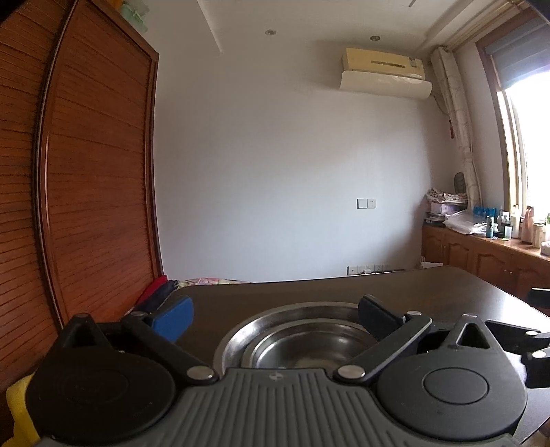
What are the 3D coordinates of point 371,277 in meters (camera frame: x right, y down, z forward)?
(0.194, 0.085, 0.492)

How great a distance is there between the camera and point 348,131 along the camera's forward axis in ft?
6.192

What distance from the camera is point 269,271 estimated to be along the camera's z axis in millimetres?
2117

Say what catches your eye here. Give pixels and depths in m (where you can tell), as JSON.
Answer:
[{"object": "air conditioner", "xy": [383, 73], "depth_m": 1.588}, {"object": "dark table", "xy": [429, 285], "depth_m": 0.419}, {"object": "bright window", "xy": [529, 144]}]

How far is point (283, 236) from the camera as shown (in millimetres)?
2062

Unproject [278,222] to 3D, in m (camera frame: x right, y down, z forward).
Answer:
(0.011, -0.108, 2.044)

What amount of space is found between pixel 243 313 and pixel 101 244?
0.687 meters

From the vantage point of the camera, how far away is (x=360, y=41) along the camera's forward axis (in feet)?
5.428

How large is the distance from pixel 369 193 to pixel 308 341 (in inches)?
76.71

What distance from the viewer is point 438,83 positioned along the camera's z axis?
5.605 feet

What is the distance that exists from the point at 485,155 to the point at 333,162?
1277 mm

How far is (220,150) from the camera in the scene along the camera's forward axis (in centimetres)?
195.9

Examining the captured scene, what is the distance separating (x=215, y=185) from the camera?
2011 millimetres

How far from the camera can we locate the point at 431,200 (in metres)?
1.840

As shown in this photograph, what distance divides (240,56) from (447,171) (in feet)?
6.939

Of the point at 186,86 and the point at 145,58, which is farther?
the point at 186,86

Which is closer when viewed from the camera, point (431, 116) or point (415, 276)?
point (415, 276)

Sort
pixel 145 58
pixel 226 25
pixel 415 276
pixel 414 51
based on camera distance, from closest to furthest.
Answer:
pixel 415 276 → pixel 145 58 → pixel 226 25 → pixel 414 51
